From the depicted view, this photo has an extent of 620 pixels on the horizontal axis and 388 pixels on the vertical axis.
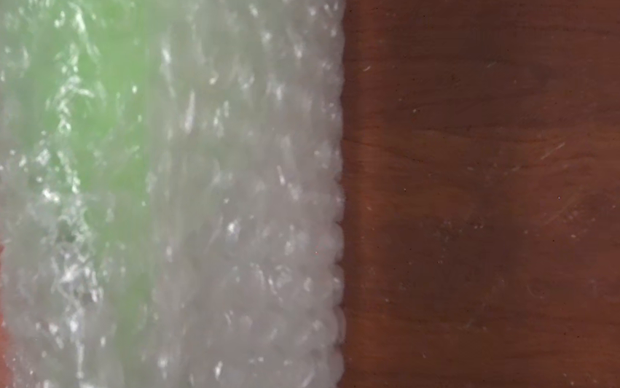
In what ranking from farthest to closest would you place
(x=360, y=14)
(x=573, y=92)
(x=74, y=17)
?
(x=573, y=92) → (x=360, y=14) → (x=74, y=17)

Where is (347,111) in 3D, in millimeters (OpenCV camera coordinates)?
(11, -27, 187)

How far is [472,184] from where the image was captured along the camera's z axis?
203 millimetres

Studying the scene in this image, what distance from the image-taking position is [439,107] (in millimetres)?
199

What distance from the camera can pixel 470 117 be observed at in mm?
203

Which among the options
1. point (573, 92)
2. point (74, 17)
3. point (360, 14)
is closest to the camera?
point (74, 17)

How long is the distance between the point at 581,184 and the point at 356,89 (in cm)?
8.6

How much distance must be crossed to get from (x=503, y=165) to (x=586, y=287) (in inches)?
1.96

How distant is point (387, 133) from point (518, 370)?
91 mm

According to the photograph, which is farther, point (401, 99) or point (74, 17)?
point (401, 99)

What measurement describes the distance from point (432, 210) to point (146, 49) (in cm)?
13.5

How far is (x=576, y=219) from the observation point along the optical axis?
21.7 cm

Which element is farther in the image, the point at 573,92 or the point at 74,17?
the point at 573,92

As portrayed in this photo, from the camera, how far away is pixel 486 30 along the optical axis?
0.20 meters

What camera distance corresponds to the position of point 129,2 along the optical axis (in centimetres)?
8.3

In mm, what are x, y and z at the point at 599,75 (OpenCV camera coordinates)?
(95, -40, 219)

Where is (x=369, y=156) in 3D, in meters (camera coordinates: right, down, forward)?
(0.018, -0.013, 0.190)

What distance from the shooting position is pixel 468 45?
0.20 meters

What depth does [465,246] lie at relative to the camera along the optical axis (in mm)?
203

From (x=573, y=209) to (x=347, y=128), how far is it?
85mm

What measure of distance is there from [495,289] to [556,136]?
5.5 cm

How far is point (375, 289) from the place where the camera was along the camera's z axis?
192mm
